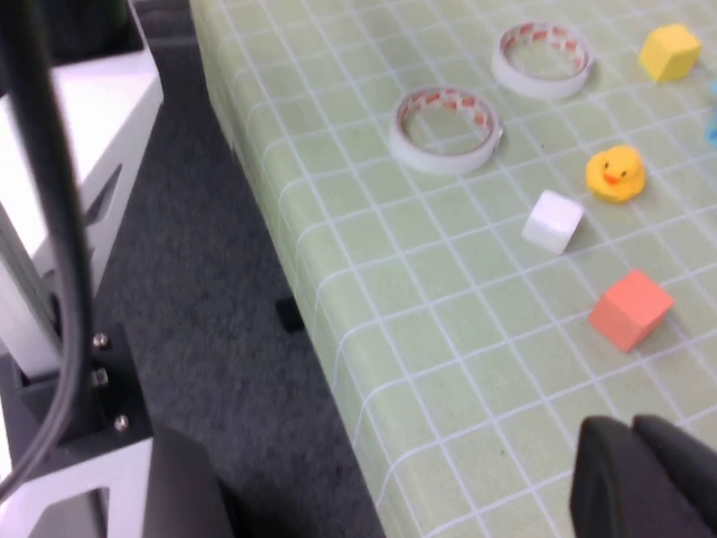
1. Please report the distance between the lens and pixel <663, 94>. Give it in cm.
63.3 cm
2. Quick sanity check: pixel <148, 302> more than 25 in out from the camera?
Yes
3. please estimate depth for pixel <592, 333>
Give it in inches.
19.5 in
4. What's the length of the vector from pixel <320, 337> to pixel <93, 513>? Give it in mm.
215 mm
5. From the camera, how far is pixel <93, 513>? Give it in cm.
40.4 cm
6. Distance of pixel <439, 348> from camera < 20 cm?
No
